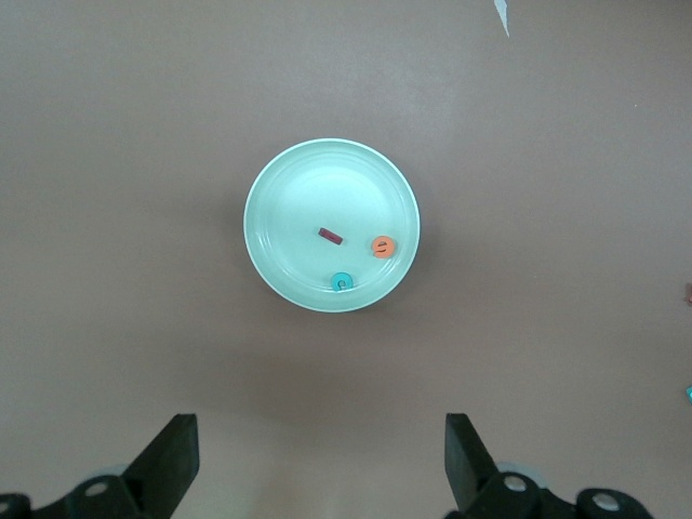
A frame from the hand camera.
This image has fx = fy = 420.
Prompt: To pick up the green plate at (335, 186), how wide is it across? Use a full sentence.
Response: The span of the green plate at (335, 186) from edge to edge is 19.5 cm.

Prompt: Find the distance between the green plate at (335, 186) and the camera. Use a full sentence.
Response: Along the camera's viewing axis, the green plate at (335, 186) is 47.6 cm out.

